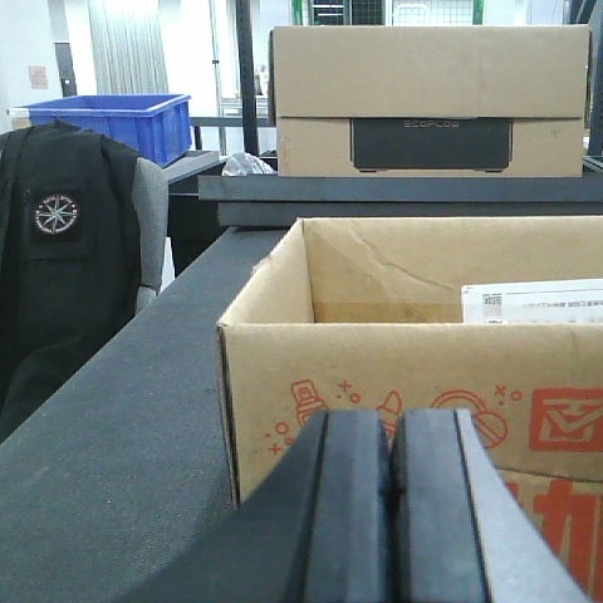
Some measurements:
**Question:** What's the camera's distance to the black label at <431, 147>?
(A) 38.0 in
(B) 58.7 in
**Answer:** A

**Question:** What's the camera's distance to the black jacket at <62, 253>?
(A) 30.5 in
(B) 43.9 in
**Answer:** B

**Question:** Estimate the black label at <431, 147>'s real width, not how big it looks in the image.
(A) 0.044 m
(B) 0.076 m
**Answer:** B

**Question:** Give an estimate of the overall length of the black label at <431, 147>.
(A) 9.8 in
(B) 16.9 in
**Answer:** A

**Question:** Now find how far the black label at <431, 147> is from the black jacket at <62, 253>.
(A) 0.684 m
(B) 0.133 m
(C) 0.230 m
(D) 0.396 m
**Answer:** A

